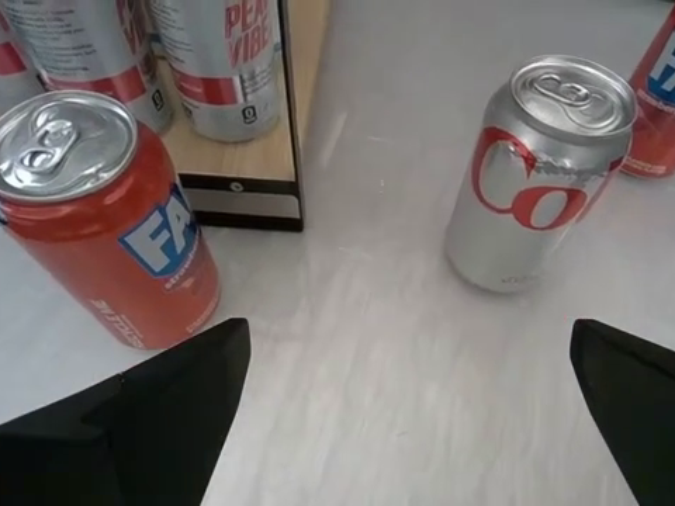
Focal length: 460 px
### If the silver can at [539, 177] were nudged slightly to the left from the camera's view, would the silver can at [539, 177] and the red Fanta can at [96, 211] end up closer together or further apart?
closer together

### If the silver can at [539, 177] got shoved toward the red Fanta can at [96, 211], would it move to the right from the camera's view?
no

